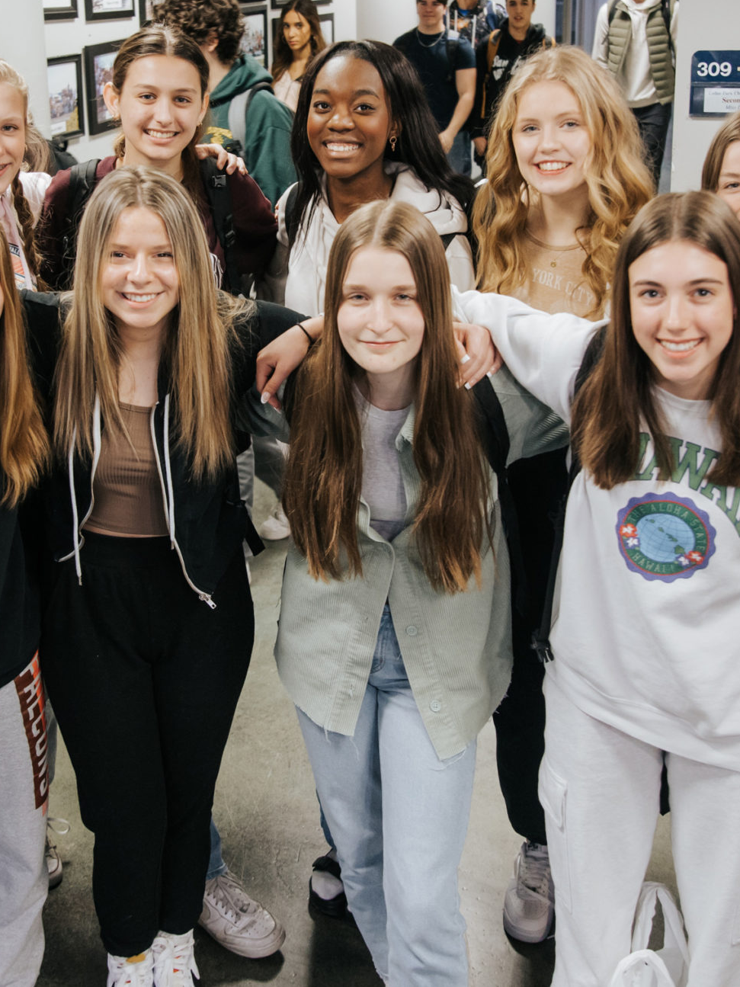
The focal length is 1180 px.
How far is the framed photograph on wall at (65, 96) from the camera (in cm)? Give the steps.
Endpoints: (64, 55), (66, 137)
Physical size: about 37.8 cm
Size in pixels = sqrt((66 - 64)^2 + (137 - 55)^2) = 82 px
Depth = focal length * physical size / size in pixels = 1180 * 37.8 / 82 = 544.0 cm
